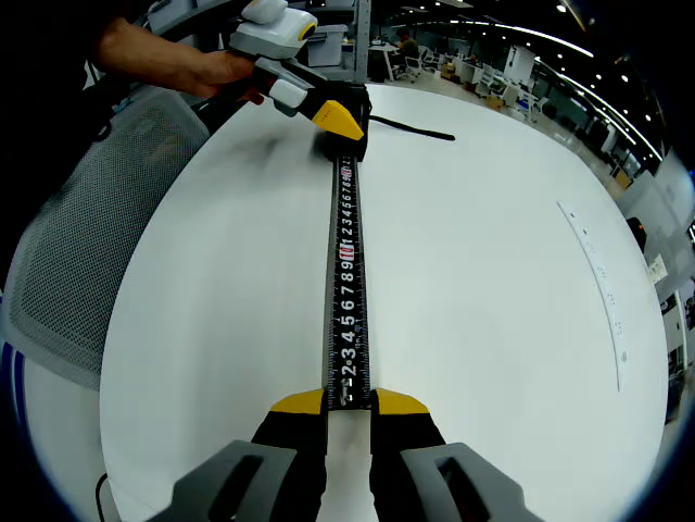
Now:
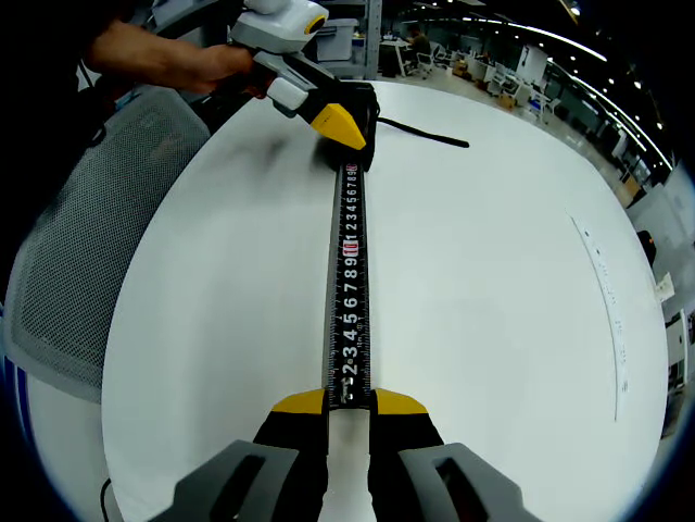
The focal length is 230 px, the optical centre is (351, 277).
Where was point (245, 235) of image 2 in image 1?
[246, 223]
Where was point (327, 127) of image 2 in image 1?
[327, 121]
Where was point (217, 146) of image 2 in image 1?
[217, 144]
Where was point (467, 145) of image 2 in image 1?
[453, 138]
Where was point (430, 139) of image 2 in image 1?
[421, 135]
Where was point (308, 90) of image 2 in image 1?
[308, 89]
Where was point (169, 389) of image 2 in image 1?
[168, 373]
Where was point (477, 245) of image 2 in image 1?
[467, 229]
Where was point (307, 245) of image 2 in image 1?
[306, 230]
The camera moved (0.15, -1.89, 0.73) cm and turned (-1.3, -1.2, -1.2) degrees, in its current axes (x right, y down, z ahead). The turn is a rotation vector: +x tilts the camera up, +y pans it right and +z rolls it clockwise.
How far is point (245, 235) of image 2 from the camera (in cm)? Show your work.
Match in image 1: (246, 223)
Lens distortion: too large to triangulate
Depth by eye: about 18.3 cm
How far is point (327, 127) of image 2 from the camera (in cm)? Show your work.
Match in image 1: (327, 121)
Lens distortion: too large to triangulate
Depth by eye: about 17.1 cm
